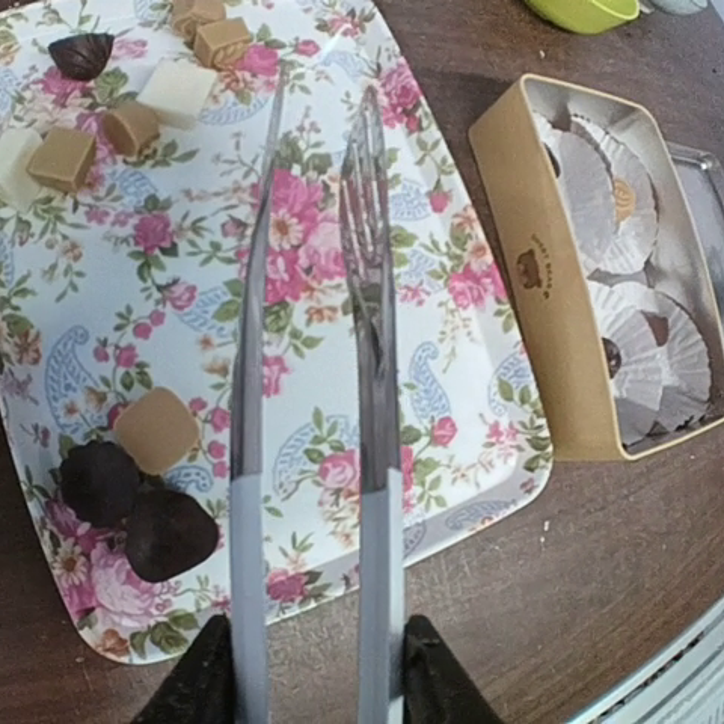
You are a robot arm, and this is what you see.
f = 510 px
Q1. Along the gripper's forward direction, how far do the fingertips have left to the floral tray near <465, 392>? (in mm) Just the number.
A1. 136

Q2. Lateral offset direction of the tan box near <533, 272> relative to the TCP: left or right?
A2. right

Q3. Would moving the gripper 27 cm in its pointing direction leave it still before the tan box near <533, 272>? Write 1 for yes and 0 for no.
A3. 0

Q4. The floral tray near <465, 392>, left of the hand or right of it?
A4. right

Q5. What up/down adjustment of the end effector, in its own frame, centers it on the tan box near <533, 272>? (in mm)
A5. up: 40

